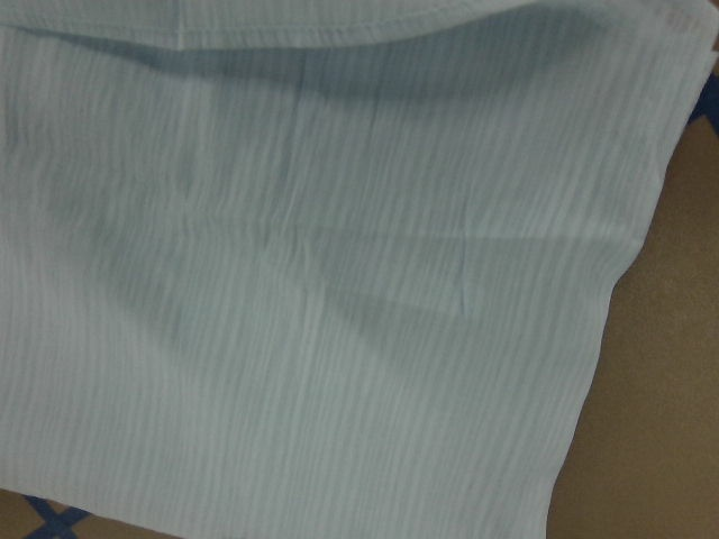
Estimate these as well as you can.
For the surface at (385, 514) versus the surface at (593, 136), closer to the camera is the surface at (593, 136).
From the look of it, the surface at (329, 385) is 24.1 cm from the camera.
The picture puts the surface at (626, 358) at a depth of 23.0 cm.
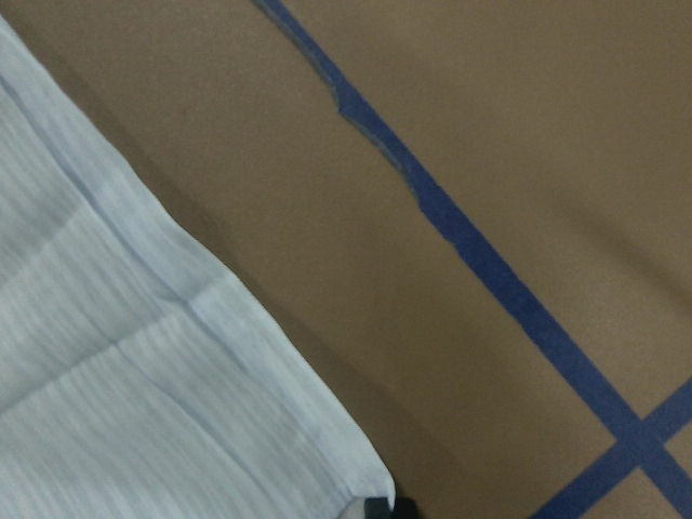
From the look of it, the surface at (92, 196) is 16.3 cm from the camera.
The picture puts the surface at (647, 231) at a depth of 16.1 cm.
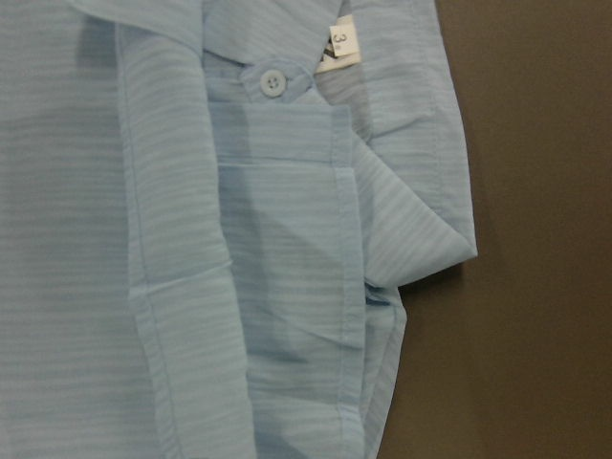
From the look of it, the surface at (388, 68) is 21.0 cm from the camera.
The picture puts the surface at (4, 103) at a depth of 21.2 cm.
